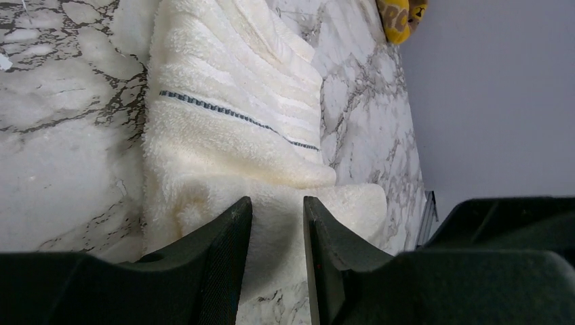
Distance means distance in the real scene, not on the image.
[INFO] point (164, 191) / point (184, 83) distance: 4.6 cm.
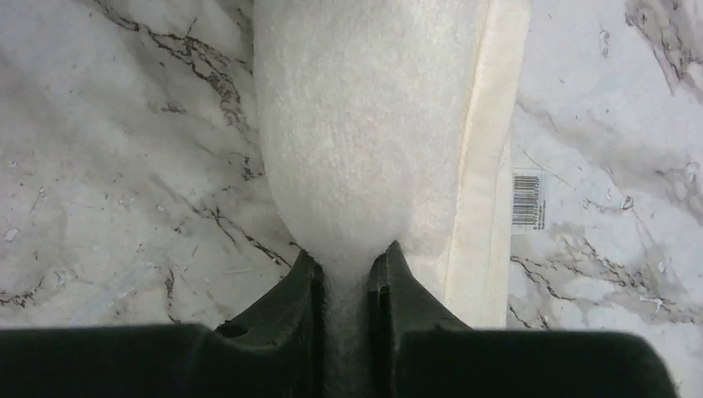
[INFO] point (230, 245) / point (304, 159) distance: 6.3 cm.
